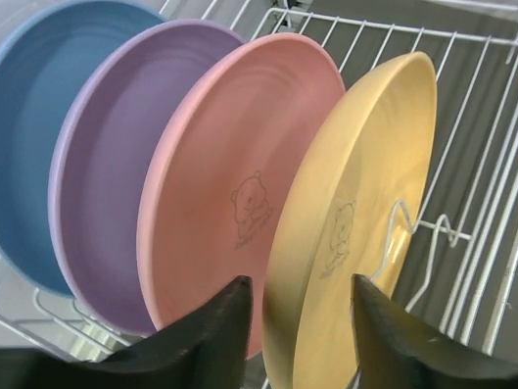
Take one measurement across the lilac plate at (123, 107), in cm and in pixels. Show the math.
Actual span ~ 14.3 cm
Edge pixels: (85, 302), (171, 21)
Span in pixels = sqrt((171 - 85)**2 + (302 - 21)**2) = 294 px
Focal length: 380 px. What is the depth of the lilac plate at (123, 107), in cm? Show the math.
Distance from the camera = focal length * actual span / span in pixels = 380 * 14.3 / 294 = 18.5 cm
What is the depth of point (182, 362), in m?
0.070
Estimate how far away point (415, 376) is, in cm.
6.5
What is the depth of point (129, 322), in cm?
22.3
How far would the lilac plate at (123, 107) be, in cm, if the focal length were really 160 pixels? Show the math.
Distance from the camera = focal length * actual span / span in pixels = 160 * 14.3 / 294 = 7.8 cm
